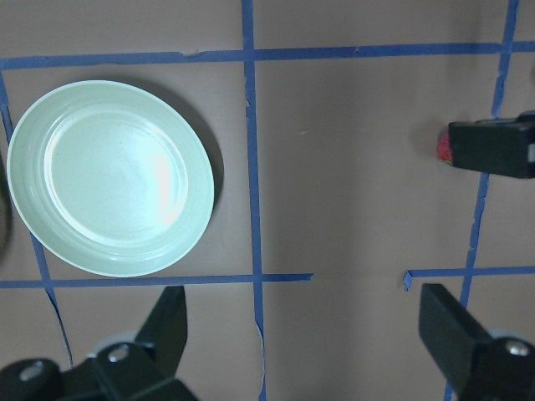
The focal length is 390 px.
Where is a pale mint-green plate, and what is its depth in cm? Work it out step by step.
Location: (110, 179)
Endpoints: (35, 103), (185, 253)
Apparent span = sqrt((185 - 35)^2 + (253 - 103)^2) = 212 px
Actual span ≈ 19.6 cm
Depth = focal length * actual span / apparent span = 390 * 19.6 / 212 = 36.1 cm
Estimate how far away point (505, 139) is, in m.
0.265
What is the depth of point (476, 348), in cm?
10.7
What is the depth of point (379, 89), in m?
0.372
